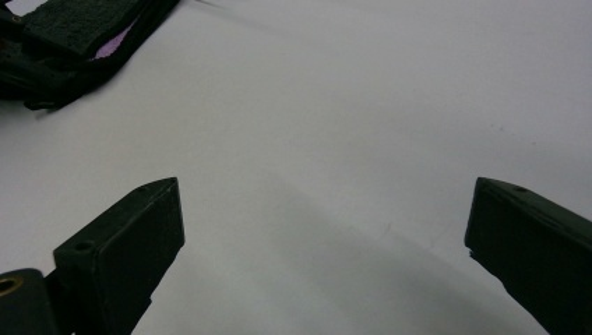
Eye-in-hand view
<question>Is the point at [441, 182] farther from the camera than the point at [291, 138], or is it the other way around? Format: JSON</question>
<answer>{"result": "point at [291, 138]"}</answer>
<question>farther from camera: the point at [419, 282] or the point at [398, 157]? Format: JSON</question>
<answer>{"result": "point at [398, 157]"}</answer>
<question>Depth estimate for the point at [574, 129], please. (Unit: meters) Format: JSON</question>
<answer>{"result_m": 0.147}</answer>
